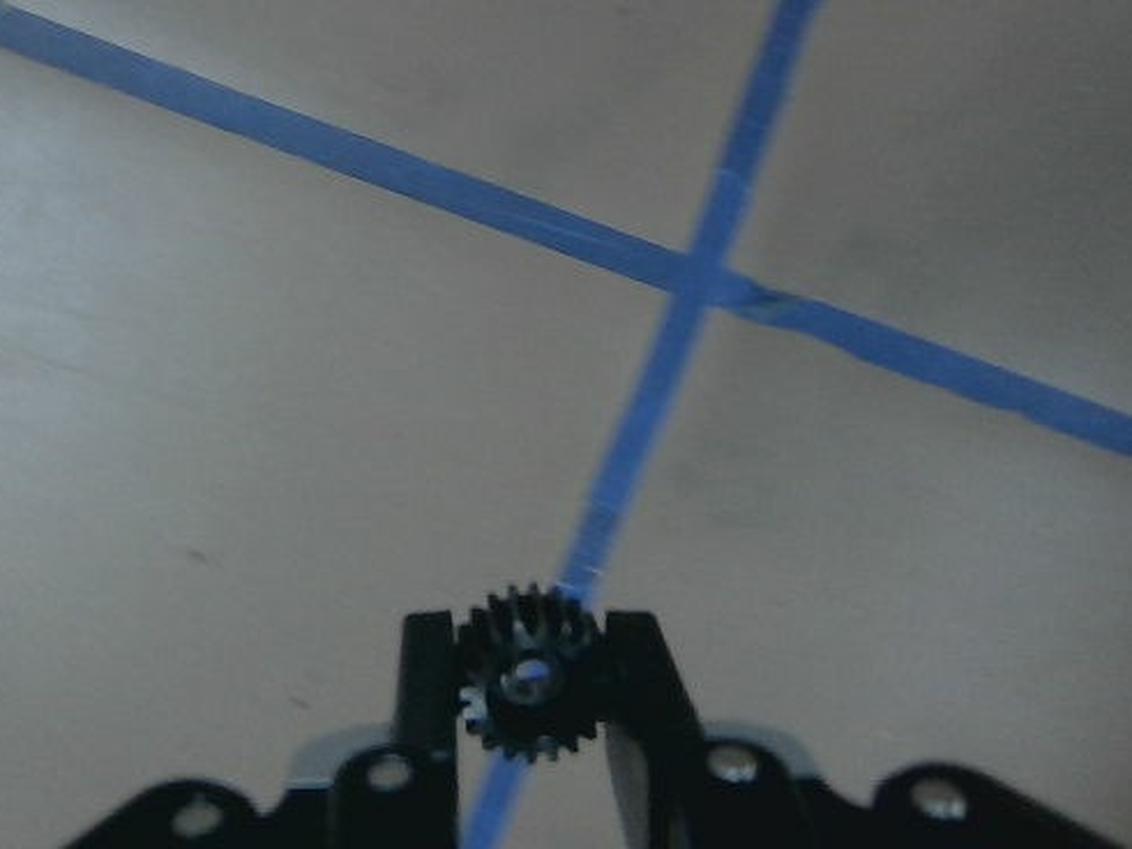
Please work out how wide the small toothed gear is. Roughly is fine.
-> 17mm.
How far is the small toothed gear from me, looking through this camera?
[A] 140mm [B] 79mm [C] 45mm [D] 25mm
-> [A] 140mm
